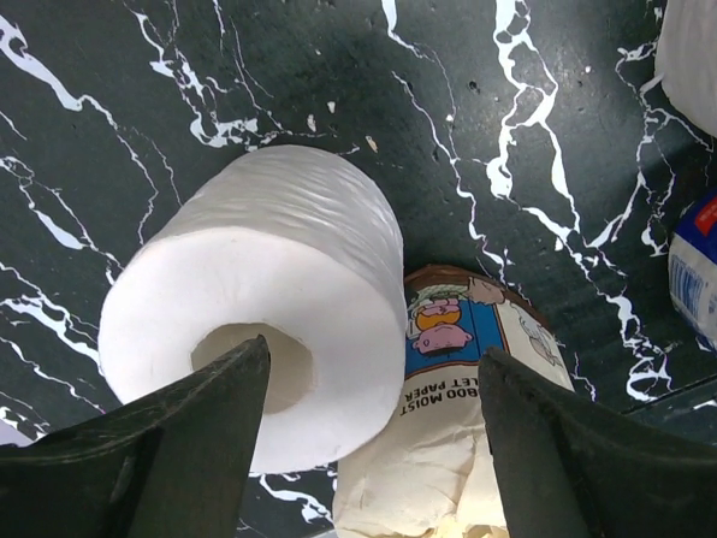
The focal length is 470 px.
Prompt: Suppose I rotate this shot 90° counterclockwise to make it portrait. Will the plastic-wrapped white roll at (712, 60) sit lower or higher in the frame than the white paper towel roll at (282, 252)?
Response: higher

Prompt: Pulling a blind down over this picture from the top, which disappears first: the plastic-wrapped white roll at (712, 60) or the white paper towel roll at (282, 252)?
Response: the plastic-wrapped white roll

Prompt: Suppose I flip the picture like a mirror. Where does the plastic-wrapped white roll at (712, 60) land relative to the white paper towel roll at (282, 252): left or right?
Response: left

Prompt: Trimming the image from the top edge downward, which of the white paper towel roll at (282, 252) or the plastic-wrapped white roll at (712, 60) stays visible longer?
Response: the white paper towel roll

